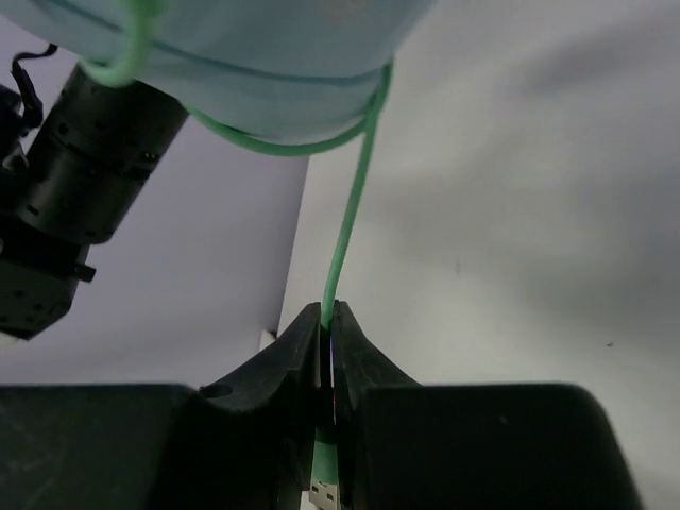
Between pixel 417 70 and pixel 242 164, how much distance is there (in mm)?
397

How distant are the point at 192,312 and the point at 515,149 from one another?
624 millimetres

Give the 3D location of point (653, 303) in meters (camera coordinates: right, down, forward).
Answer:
(0.145, 0.021, 0.193)

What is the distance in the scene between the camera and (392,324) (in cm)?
39.9

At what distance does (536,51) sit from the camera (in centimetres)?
28.4

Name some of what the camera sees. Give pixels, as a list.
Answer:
- thin green cable (356,202)

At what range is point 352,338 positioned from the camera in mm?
106

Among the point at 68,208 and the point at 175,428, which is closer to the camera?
the point at 175,428

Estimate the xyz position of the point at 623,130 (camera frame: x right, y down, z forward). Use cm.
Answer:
(14.8, -6.7, 21.9)

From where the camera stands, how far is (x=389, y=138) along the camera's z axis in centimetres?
46.1

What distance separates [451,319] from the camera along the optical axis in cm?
32.2

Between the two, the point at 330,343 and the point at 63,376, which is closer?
the point at 330,343

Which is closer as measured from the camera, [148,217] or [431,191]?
[431,191]

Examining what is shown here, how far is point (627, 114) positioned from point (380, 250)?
10.11 inches

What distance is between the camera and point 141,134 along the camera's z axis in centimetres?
21.6

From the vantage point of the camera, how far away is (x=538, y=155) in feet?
0.882

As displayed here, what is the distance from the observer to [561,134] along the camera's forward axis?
0.834ft

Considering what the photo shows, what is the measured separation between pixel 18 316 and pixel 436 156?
334 millimetres
